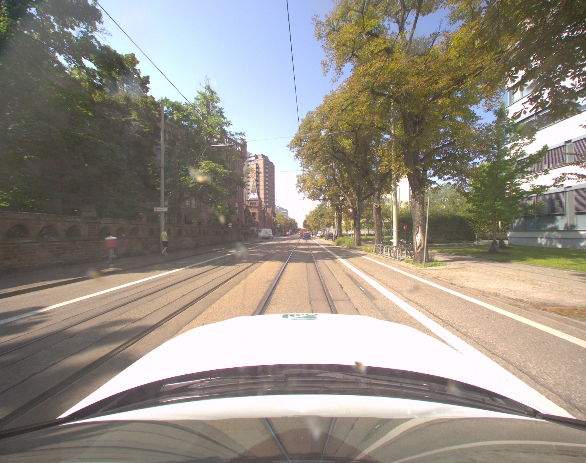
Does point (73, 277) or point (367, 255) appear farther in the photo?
point (367, 255)

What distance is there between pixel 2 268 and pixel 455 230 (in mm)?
31844

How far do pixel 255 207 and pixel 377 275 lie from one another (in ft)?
218

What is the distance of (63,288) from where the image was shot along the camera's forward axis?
6.48m

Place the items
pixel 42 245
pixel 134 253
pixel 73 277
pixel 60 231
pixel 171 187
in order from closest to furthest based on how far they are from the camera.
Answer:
pixel 73 277 < pixel 42 245 < pixel 60 231 < pixel 134 253 < pixel 171 187

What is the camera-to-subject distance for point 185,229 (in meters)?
19.7

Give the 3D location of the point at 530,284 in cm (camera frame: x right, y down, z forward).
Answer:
(650, 149, 610)

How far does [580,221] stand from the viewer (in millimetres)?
13995

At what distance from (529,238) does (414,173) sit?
1510 cm

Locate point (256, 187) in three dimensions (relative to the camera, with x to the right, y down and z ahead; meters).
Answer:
(-13.37, -13.91, 73.00)

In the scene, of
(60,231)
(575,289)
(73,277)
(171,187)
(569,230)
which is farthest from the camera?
(171,187)

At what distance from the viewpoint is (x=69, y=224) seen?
9847mm

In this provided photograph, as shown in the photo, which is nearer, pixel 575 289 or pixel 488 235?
pixel 575 289

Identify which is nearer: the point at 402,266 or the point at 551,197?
the point at 402,266

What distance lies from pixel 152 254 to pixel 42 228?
250 inches

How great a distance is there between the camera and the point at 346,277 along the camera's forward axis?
7242 millimetres

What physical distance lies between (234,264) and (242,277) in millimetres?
3291

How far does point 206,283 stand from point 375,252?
37.6 ft

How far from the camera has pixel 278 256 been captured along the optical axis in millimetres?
14011

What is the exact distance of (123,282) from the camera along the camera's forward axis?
23.1 feet

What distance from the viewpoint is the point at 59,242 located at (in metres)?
9.40

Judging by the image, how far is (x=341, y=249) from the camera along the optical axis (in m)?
19.4

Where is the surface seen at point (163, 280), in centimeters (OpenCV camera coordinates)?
(-438, 163, 716)
